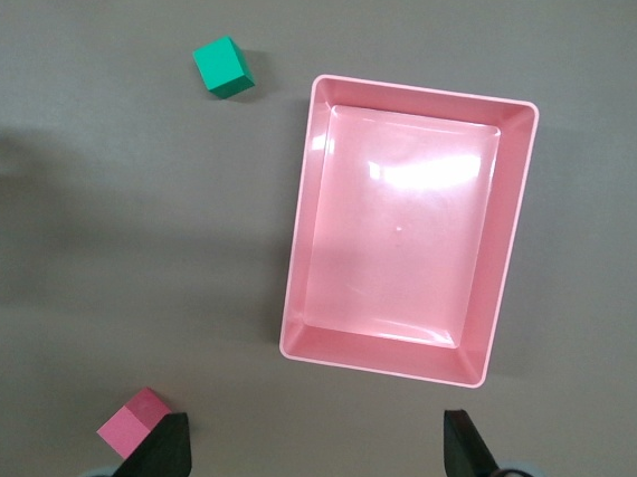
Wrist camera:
### Let's figure out how wide the green cube seen at <220, 61> is. A rough figure will do.
around 2 inches

